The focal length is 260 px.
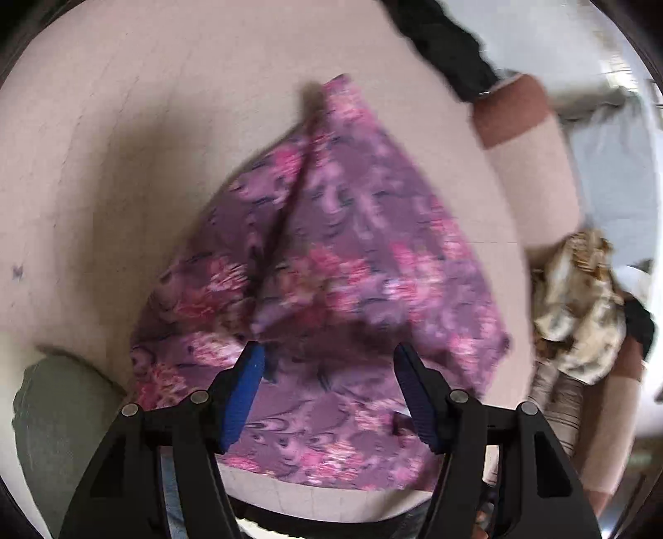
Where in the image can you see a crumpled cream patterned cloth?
(580, 303)

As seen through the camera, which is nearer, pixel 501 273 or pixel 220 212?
pixel 220 212

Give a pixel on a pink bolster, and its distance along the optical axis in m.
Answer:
(535, 166), 0.429 m

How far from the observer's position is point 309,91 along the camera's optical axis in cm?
19.6

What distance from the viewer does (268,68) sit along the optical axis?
0.174 meters

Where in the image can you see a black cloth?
[448, 46]

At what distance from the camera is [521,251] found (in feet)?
1.812

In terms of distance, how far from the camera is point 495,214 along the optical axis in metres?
0.434

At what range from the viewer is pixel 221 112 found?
153 millimetres

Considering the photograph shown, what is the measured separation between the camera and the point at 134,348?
112 millimetres

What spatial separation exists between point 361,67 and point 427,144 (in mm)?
139

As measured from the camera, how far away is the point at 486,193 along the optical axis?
414 millimetres

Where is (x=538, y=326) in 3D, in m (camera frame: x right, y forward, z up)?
(0.608, 0.545, -0.139)

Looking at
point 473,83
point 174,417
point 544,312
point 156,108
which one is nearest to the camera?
point 174,417

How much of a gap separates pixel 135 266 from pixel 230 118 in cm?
12.8

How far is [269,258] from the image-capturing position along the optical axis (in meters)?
0.155

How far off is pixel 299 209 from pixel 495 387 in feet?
1.751

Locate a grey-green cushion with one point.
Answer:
(58, 415)

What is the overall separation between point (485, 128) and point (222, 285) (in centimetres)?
64.2

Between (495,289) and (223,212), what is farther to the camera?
(495,289)

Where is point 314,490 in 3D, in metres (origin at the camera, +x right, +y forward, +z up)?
(-0.015, 0.187, -0.210)
